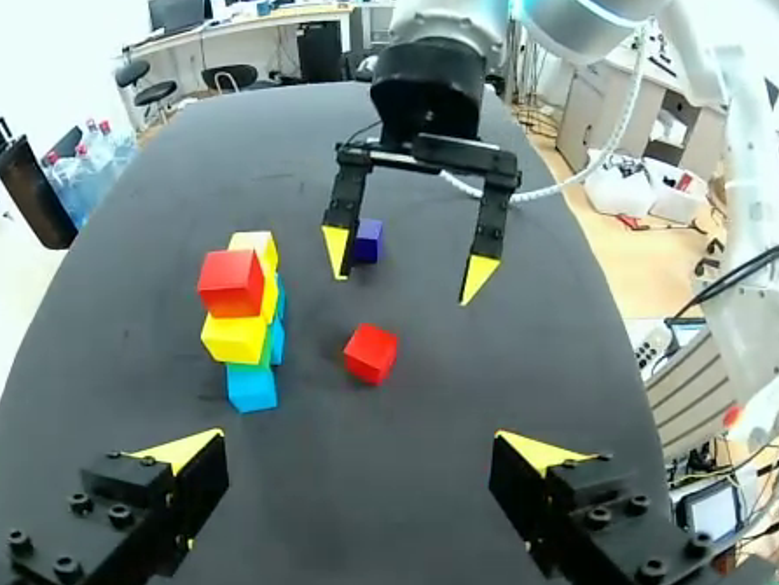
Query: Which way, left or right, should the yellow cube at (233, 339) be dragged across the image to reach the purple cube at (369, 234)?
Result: right
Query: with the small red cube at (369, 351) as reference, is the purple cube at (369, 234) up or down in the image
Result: up
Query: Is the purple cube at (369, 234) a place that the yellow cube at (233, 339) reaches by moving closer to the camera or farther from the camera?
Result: farther
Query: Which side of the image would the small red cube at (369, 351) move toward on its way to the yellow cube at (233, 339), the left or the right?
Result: left
